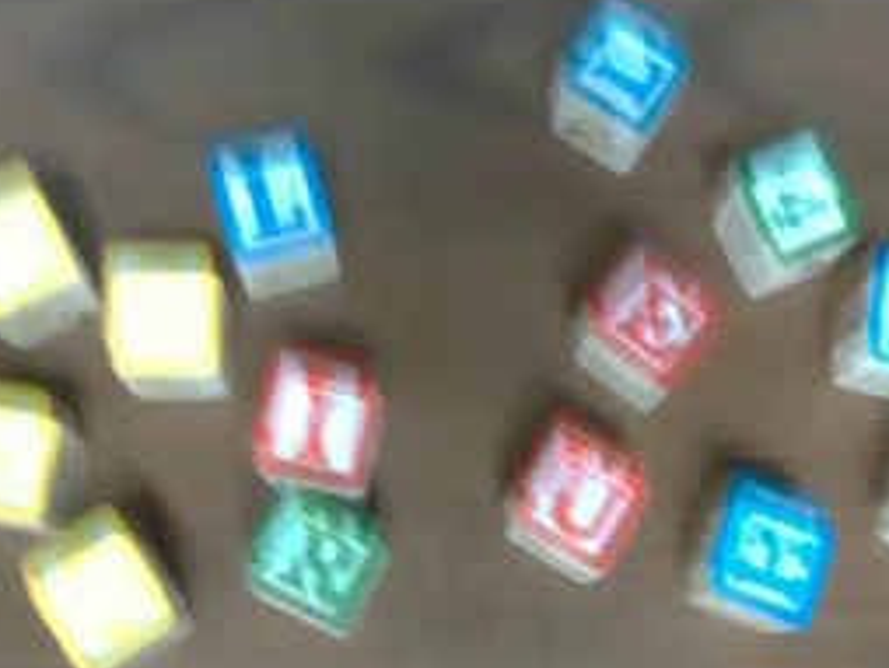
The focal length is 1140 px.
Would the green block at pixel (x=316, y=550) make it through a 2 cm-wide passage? No
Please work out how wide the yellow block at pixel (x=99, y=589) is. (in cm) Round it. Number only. 3
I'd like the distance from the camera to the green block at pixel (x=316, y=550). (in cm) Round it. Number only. 32
